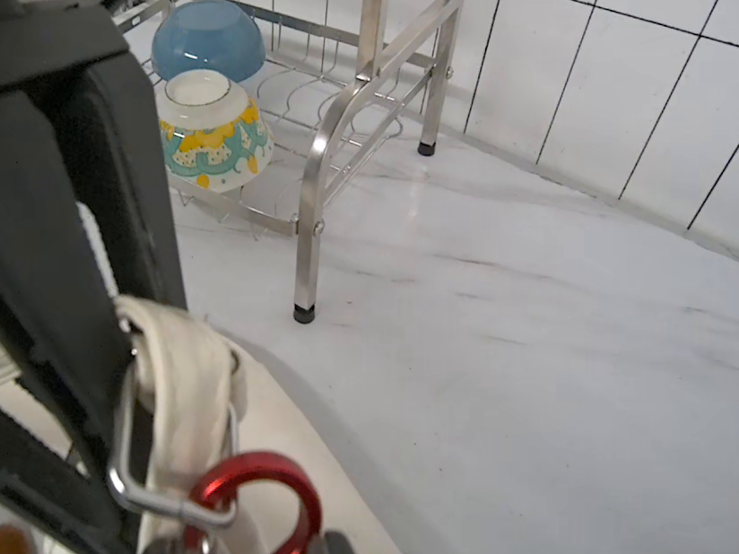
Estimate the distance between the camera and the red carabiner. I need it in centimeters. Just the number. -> 9.2
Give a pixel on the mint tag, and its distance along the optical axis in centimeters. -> not found
